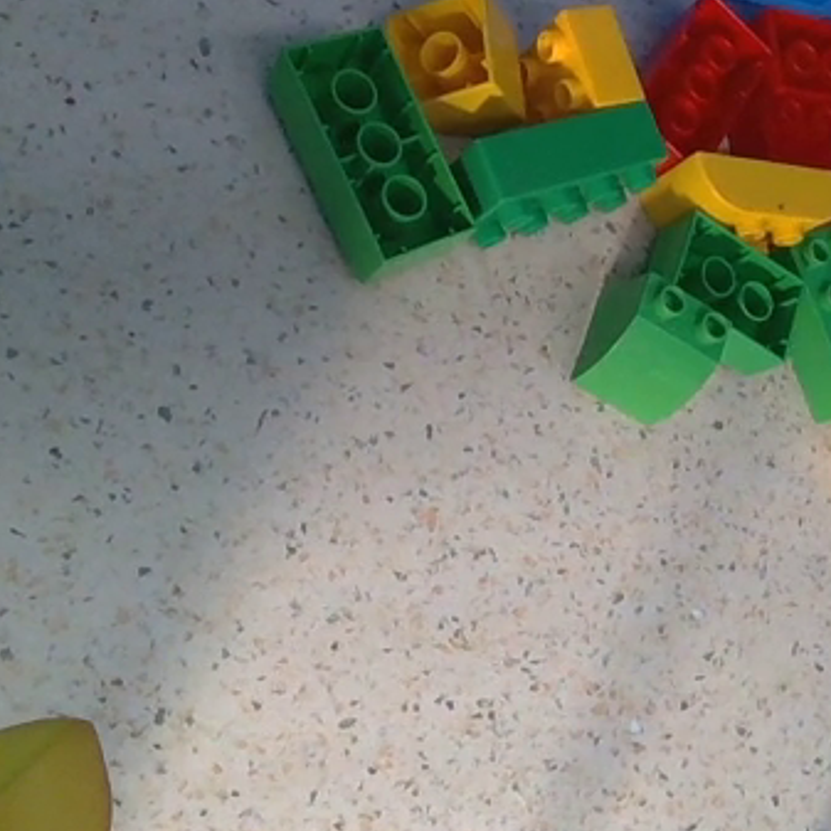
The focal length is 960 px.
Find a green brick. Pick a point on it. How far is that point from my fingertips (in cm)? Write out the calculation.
Where the fingertips would meet: pixel (471, 775), depth: about 9.3 cm
Green brick: pixel (378, 176), depth: about 26.3 cm
Ahead = object depth - fingertip depth = 26.3 - 9.3 = 17.0 cm
Right of the fingertips: about -2.3 cm
Down from the fingertips: about -10.2 cm
Total distance = sqrt(ahead^2 + right^2 + down^2) = sqrt(17.0^2 + (-2.3)^2 + (-10.2)^2) = 20.0 cm
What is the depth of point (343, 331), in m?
0.269
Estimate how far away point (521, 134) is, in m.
0.268
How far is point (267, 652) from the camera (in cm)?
24.4
